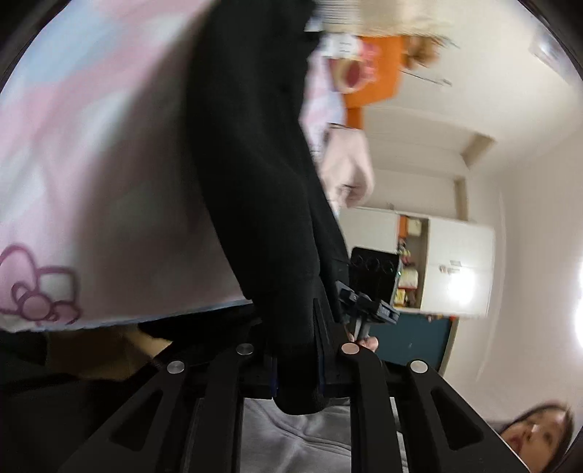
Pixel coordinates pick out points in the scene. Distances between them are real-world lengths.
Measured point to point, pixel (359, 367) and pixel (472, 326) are 2.70 metres apart.
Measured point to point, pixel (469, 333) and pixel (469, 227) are 1.15 metres apart.
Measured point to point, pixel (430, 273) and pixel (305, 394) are 2.18 metres apart.
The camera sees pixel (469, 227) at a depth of 1.80 metres.
